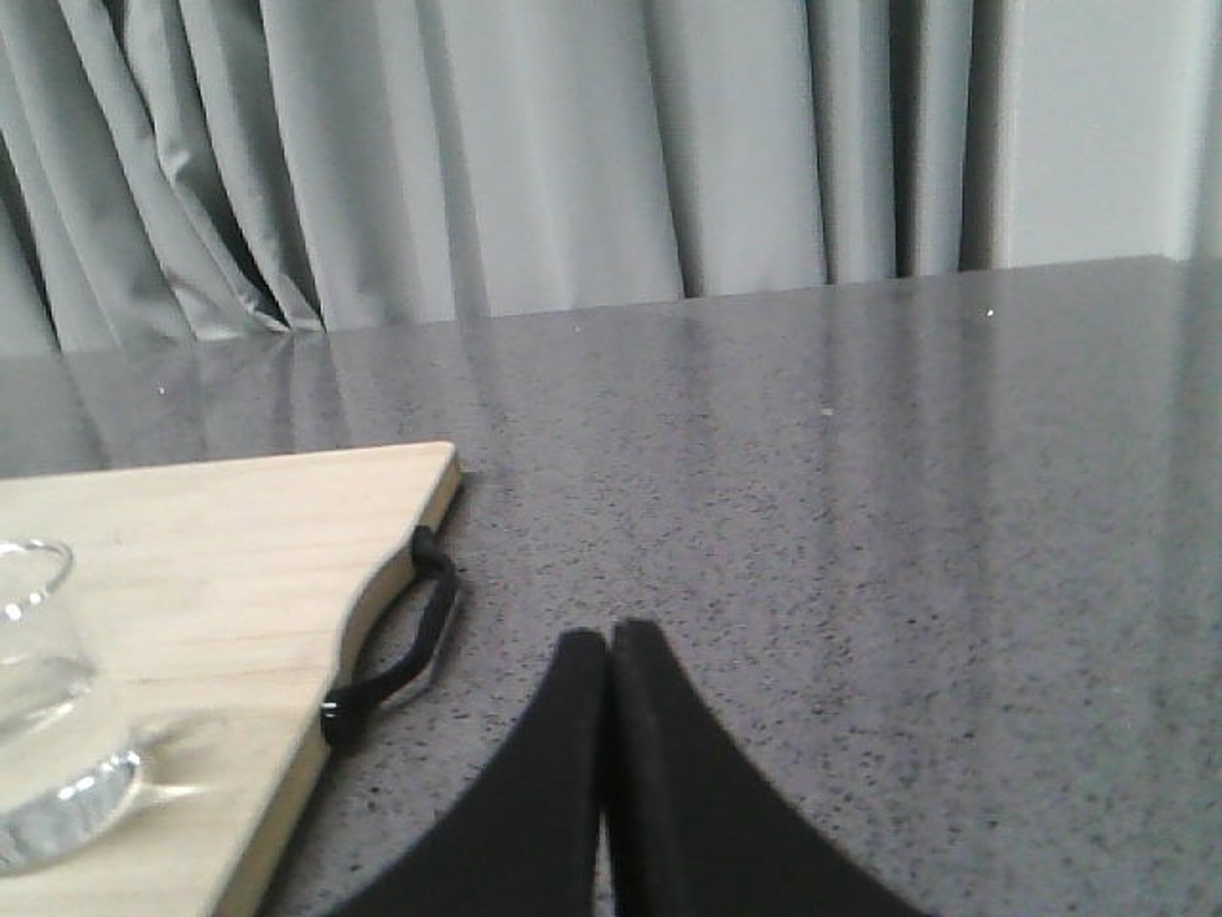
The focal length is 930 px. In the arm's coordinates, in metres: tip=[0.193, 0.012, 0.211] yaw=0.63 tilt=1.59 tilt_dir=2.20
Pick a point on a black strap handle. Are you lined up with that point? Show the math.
Black strap handle: pixel (350, 705)
Spot straight below the gripper: below the picture
Error right in the picture: about -0.087 m
Error up in the picture: about 0.127 m
Picture right, in the arm's axes = (cos(yaw), sin(yaw)) = (cos(0.63), sin(0.63)) = (0.808, 0.589)
Picture up, in the arm's axes = (-sin(yaw), cos(yaw)) = (-0.589, 0.808)
Move = error right * picture right + error up * picture up = -0.087 * (0.808, 0.589) + 0.127 * (-0.589, 0.808) = (-0.145, 0.051) m
Target = tip + move = (0.193, 0.012) + (-0.145, 0.051) = (0.048, 0.063) m
Length of the move = sqrt((-0.145)^2 + 0.051^2) = 0.154 m
Lined up (within 0.02 m)? 0.154 >= 0.02, so no
